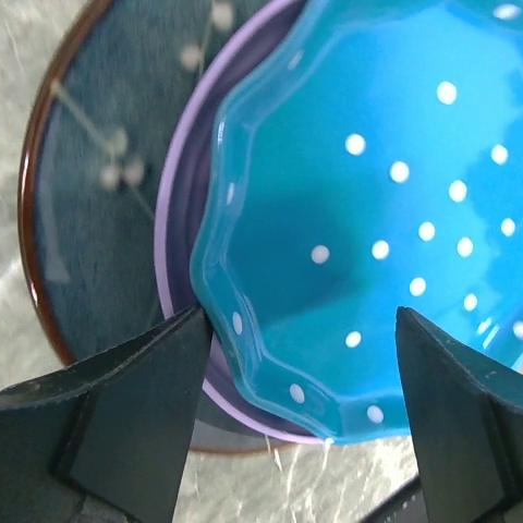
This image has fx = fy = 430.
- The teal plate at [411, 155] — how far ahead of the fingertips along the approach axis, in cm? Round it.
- 7 cm
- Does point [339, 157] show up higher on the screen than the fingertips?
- yes
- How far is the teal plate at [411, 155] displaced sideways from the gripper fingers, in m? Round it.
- right 0.04 m
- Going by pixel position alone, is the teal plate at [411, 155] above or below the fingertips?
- above
